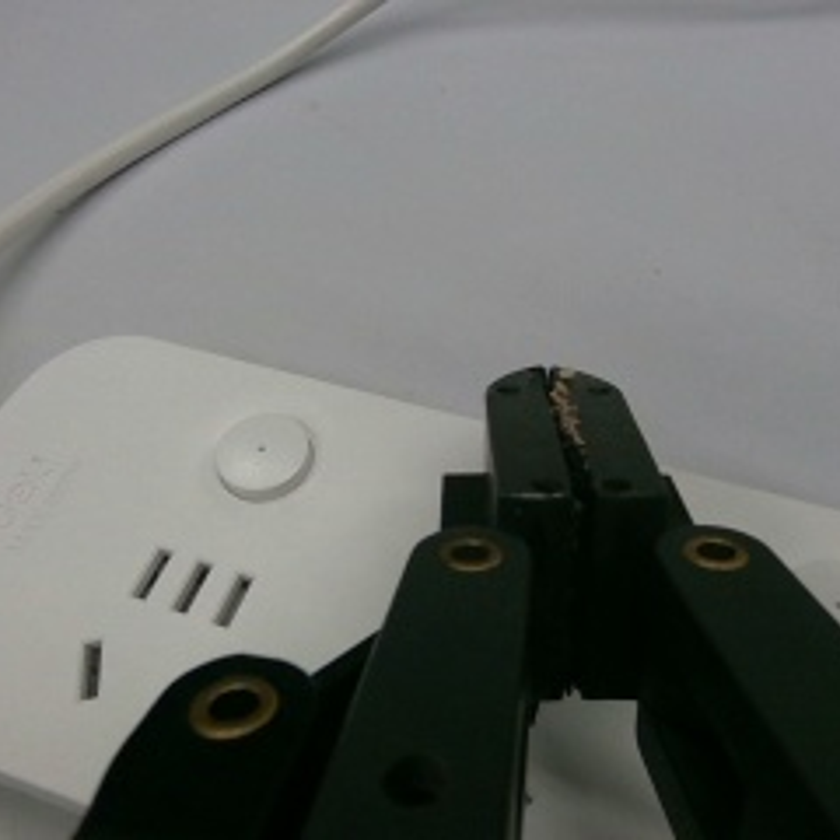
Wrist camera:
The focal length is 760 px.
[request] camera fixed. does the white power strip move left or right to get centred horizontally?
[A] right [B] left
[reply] A
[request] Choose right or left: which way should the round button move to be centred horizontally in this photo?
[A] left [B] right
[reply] B
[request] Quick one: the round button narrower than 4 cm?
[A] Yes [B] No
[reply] A
